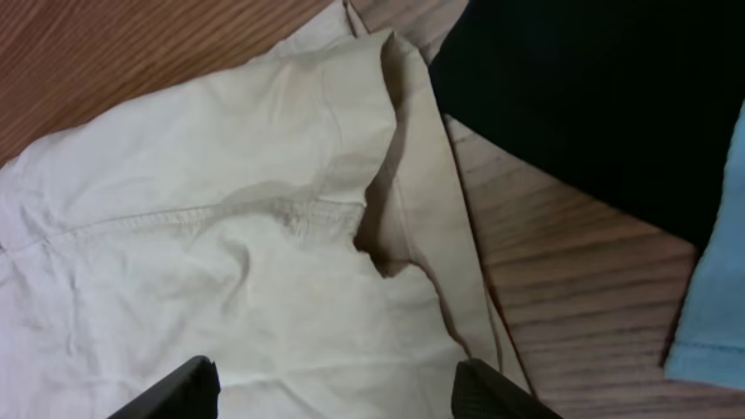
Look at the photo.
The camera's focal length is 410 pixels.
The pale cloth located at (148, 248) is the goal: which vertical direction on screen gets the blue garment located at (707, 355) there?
up
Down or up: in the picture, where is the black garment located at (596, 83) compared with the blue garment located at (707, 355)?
up
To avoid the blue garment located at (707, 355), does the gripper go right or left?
left
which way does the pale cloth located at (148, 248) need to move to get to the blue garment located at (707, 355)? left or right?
right
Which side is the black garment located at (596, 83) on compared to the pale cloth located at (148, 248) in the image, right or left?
right
